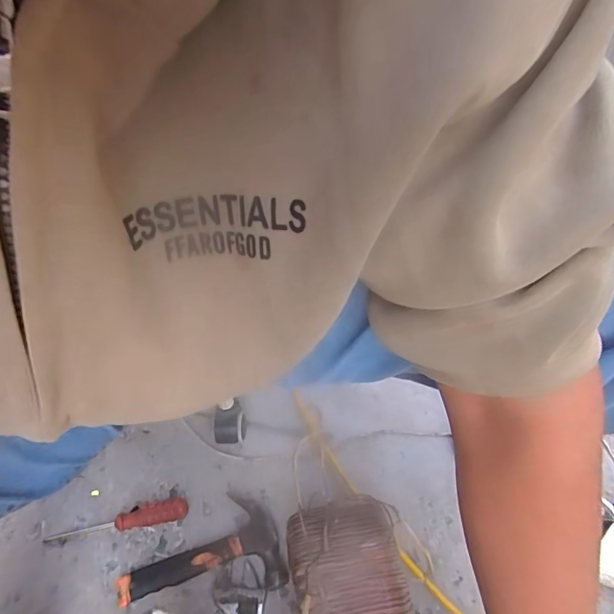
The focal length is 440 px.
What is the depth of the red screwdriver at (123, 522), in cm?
59.0
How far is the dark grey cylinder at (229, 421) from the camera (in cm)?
66.6
